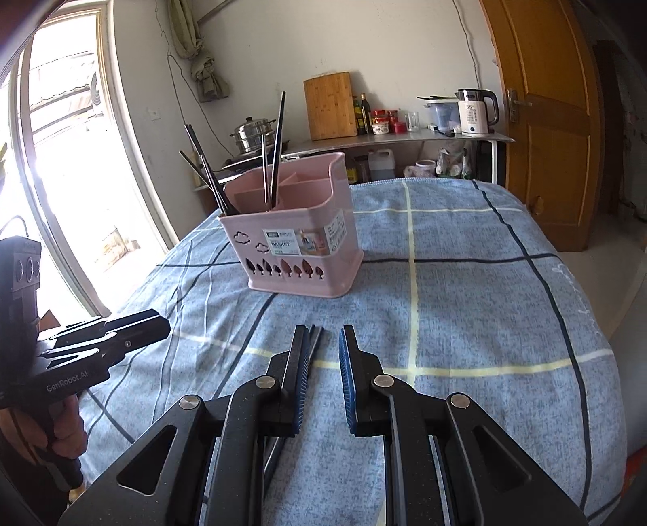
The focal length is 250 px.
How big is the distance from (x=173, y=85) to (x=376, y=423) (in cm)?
187.2

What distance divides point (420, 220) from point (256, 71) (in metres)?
1.702

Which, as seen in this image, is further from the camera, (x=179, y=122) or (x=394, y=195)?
(x=179, y=122)

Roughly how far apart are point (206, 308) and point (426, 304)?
275 mm

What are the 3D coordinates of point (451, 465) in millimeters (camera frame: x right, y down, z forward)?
(36, 53, 46)

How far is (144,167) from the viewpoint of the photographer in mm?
1063

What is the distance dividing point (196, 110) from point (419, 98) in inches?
56.37

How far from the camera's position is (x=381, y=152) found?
4.411 ft

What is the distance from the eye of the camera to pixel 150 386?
8.64 inches

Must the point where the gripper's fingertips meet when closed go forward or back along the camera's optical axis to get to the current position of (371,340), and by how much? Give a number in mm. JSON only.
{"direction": "forward", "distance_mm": 92}

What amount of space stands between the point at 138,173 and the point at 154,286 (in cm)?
116.1

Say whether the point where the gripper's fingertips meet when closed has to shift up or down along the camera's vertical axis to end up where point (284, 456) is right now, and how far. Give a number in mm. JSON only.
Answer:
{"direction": "down", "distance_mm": 102}

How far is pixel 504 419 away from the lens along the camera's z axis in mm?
122

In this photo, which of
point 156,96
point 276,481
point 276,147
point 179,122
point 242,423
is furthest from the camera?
point 179,122

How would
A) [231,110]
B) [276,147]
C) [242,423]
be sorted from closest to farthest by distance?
[242,423] → [276,147] → [231,110]

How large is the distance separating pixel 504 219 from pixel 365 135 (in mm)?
1229

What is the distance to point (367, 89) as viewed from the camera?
4.015 feet

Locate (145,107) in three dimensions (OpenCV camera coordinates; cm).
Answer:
(-103.6, -96.1, 93.7)

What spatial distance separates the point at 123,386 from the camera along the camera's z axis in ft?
0.723

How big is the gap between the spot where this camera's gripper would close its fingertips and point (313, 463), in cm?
10.3

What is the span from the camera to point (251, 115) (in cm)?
149.2

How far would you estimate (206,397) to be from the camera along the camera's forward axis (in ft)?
0.665

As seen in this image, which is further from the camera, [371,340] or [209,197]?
[209,197]

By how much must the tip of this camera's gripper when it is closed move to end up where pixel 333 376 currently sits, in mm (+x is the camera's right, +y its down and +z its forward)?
(8, 53, 70)

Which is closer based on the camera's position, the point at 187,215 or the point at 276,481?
the point at 276,481

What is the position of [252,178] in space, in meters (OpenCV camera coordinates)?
(-0.098, -0.131, 0.325)

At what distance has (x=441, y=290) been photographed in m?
0.245
